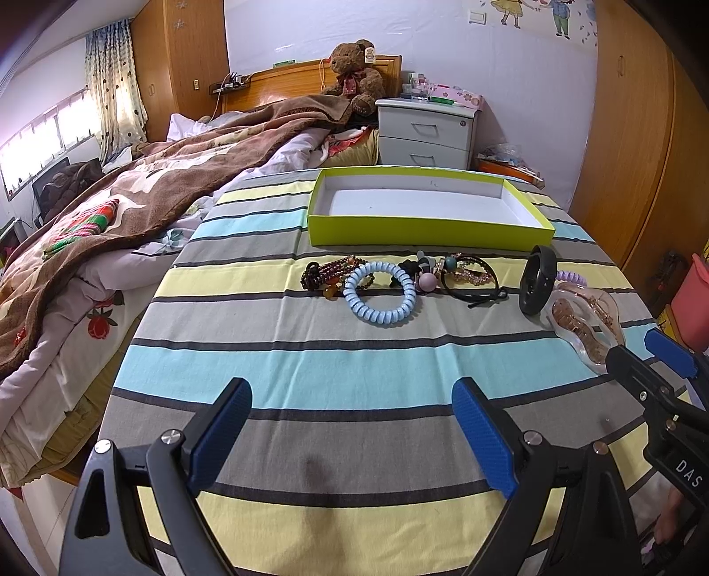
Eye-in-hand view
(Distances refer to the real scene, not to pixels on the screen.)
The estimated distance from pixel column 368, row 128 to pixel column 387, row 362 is 1.171 meters.
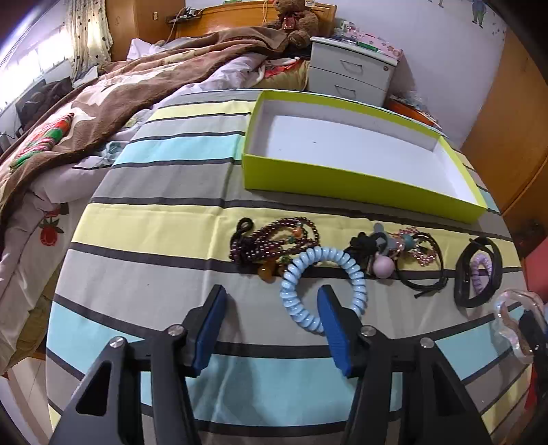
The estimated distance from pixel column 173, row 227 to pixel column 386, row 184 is 0.165 meters.
